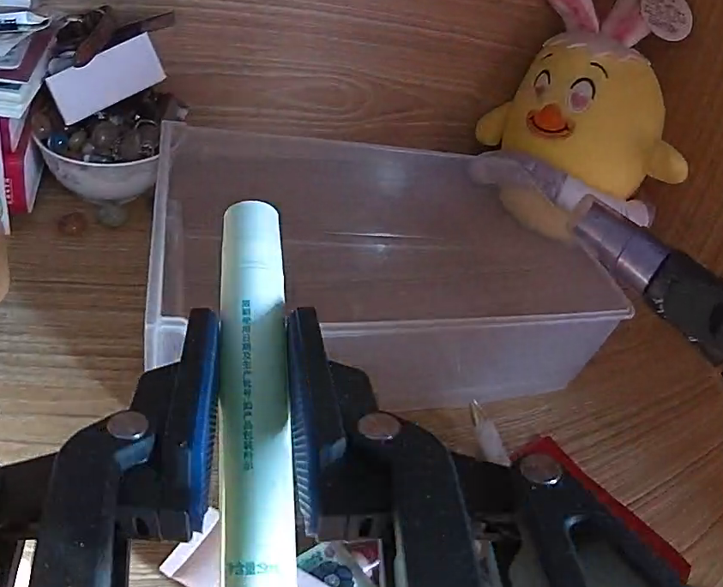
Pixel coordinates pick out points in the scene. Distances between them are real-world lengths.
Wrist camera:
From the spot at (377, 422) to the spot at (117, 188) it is 11.1 inches.
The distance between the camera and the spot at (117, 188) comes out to 12.0 inches.
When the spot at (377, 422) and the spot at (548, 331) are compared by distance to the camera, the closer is the spot at (377, 422).
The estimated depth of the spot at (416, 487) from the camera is 2.9 inches.
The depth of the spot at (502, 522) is 3.0 inches.
